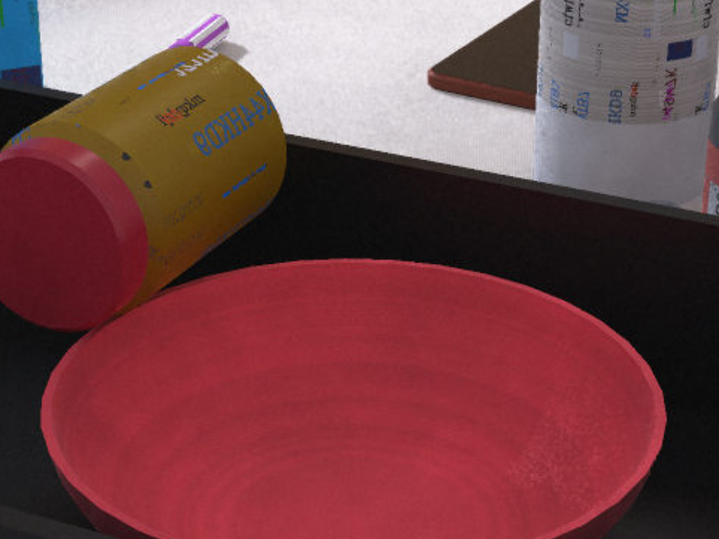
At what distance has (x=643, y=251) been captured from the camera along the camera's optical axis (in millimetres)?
692

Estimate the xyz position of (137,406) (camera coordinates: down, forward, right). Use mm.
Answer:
(44, 661, -72)

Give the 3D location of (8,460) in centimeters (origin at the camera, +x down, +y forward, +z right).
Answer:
(6.4, 67.8, -11.7)

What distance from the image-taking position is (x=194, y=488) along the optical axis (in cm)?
65.2

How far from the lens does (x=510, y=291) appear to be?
0.685 metres

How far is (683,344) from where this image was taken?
70.0cm

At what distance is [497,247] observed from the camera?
71.7cm

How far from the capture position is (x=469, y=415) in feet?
2.234

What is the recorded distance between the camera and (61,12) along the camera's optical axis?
3.561 feet

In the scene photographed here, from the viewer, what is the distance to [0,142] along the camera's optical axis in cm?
79.5

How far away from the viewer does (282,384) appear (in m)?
0.691
